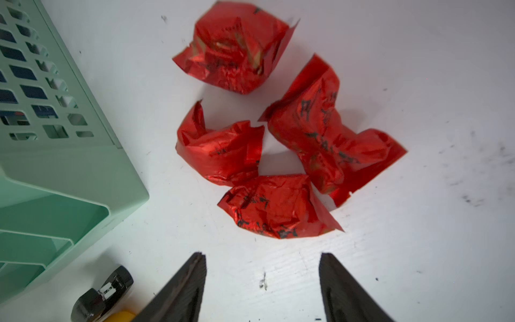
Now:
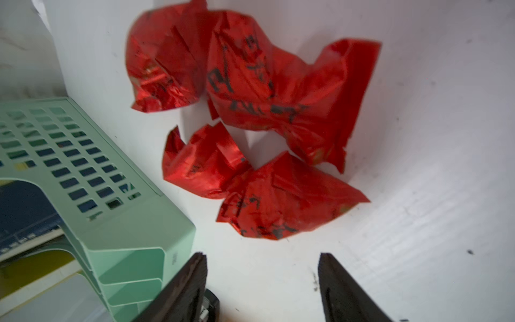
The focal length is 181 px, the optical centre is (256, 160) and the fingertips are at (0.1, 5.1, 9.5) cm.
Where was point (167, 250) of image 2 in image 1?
[113, 212]
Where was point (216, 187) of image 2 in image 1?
[223, 175]
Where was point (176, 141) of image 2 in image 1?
[198, 114]
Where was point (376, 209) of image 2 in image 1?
[337, 237]
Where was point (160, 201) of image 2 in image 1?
[116, 154]
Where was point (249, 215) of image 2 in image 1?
[256, 211]
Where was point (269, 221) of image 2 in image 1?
[276, 222]
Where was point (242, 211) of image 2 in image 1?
[249, 205]
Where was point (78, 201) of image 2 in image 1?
[1, 105]
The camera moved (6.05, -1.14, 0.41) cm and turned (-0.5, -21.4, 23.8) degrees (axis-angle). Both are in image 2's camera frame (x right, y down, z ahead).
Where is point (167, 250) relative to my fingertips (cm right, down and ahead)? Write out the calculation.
Same point in image 1: (113, 212)
Lens distortion: small
Corrected for the turn = (113, 212) rotated by (0.5, 21.4, -23.8) degrees = (225, 234)
Shift in x = 225 − 167 = 58 px
Pixels from centre = 225 − 256 = -31 px
Depth = (focal length × move right − pixels from centre × move ahead) / shift = (181 × 6.05 − (-31) × 0.41) / 58 = (1095.05 − (-12.71)) / 58 = 1107.76 / 58 = 19.1 cm
Right of the camera ≈ -9.4 cm
Down from the camera ≈ 8.9 cm
Offset = (right, down, depth) − fingertips = (-9.4, 8.9, 19.1) − (0.1, 5.1, 9.5) = (-9.5, 3.8, 9.6) cm
Between the fingers? no
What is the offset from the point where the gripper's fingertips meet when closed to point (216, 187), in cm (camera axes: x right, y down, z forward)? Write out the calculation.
Same point in image 1: (223, 175)
Lens distortion: small
Corrected for the turn = (223, 175) rotated by (0.5, 21.4, -23.8) degrees = (298, 172)
Shift in x = 298 − 216 = 82 px
Pixels from centre = 298 − 256 = 42 px
Depth = (focal length × move right − pixels from centre × move ahead) / shift = (181 × 6.05 − 42 × 0.41) / 82 = (1095.05 − 17.22) / 82 = 1077.83 / 82 = 13.1 cm
Right of the camera = (x − centre x) × depth / focal length = (216 − 256) × 13.1 / 181 = -2.9 cm
Down from the camera = (y − centre y) × depth / focal length = (187 − 160) × 13.1 / 181 = 2.0 cm
Offset = (right, down, depth) − fingertips = (-2.9, 2.0, 13.1) − (0.1, 5.1, 9.5) = (-3.0, -3.1, 3.6) cm
Between the fingers? no
